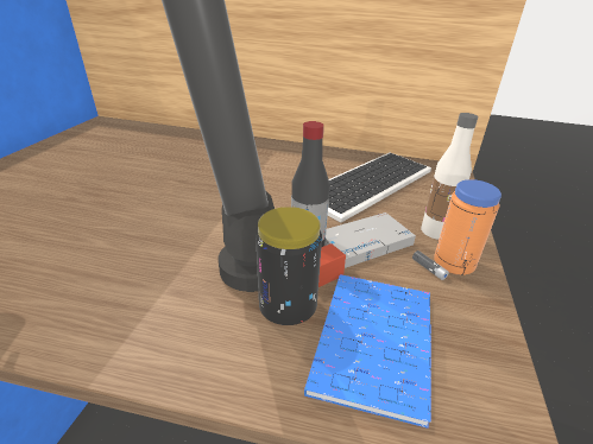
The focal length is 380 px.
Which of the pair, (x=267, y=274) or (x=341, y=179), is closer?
(x=267, y=274)

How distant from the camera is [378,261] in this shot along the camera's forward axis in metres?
0.646

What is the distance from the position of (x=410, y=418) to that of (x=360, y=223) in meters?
0.368

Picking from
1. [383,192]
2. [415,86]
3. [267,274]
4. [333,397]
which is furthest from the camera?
[415,86]

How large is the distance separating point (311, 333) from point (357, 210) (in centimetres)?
32.7

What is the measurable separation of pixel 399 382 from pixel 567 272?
6.981 feet

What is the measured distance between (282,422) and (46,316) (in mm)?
361

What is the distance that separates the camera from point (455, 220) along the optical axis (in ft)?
1.877

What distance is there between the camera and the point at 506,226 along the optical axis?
241.0 centimetres

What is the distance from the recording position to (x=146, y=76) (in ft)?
3.658

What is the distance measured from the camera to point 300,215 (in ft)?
1.600

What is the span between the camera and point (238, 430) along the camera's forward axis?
0.412 metres

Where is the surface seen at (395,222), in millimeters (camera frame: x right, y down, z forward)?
(192, 1, 710)

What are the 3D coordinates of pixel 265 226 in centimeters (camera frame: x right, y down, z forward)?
(-3.7, 0.5, 46.6)

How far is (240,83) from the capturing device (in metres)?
0.447

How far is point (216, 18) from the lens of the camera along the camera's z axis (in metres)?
0.397
